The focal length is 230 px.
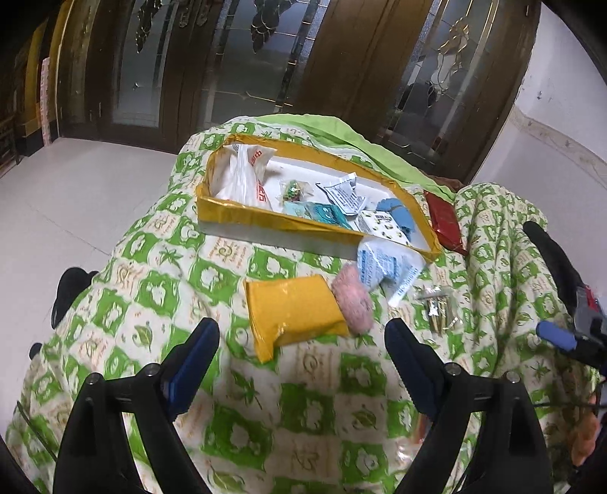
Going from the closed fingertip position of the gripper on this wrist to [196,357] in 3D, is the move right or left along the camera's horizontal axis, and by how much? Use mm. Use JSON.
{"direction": "left", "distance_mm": 42}

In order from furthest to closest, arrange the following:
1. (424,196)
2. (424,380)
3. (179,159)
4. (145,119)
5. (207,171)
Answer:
(145,119) → (424,196) → (179,159) → (207,171) → (424,380)

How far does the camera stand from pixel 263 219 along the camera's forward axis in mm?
206

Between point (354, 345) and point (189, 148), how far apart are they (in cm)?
41.3

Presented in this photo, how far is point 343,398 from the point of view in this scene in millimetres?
159

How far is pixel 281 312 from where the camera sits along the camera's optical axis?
170 mm

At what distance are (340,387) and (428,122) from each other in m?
1.183

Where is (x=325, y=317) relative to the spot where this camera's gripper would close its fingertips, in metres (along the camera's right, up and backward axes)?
(0.017, -0.012, -0.043)

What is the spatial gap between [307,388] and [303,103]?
3.703 feet

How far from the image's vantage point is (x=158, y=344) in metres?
0.140

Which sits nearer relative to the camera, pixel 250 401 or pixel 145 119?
pixel 250 401

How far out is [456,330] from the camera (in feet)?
0.795

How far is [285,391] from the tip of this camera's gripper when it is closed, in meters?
0.070

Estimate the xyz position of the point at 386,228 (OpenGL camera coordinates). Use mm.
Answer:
(109, 36, -289)

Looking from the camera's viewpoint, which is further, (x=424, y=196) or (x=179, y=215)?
(x=424, y=196)

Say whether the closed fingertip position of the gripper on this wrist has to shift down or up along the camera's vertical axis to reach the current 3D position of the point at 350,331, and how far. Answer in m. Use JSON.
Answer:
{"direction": "down", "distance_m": 0.031}

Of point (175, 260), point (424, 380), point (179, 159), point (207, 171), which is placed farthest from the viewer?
point (179, 159)

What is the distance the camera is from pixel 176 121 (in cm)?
104.8

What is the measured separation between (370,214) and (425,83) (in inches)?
38.64

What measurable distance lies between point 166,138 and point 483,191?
5.109 feet

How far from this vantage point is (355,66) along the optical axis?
76.2 centimetres

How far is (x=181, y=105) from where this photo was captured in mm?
980

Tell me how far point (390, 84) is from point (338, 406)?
115.2 cm

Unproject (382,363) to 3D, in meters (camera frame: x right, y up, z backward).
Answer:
(0.073, -0.098, -0.189)

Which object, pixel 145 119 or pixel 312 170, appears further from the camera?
pixel 145 119

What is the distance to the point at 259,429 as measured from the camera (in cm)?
12.3

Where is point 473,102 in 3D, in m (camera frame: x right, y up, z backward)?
(0.833, 0.749, -0.720)
